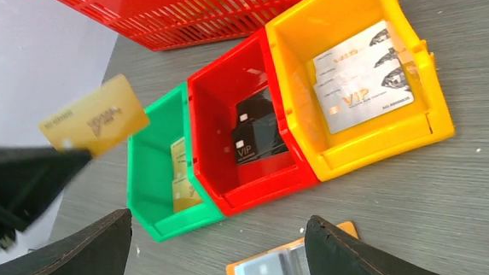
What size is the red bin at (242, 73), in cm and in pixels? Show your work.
True span: about 18.2 cm
Opposite edges: (214, 60), (265, 202)
Span in pixels = sqrt((265 - 214)^2 + (202 - 60)^2) = 151 px
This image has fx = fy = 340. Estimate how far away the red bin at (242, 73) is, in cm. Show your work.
Depth = focal length * true span / span in pixels = 340 * 18.2 / 151 = 41.0 cm
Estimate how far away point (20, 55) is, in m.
0.704
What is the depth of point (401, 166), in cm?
31.2
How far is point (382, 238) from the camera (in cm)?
30.5
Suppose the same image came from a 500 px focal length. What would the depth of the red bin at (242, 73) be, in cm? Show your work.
Depth = focal length * true span / span in pixels = 500 * 18.2 / 151 = 60.3 cm
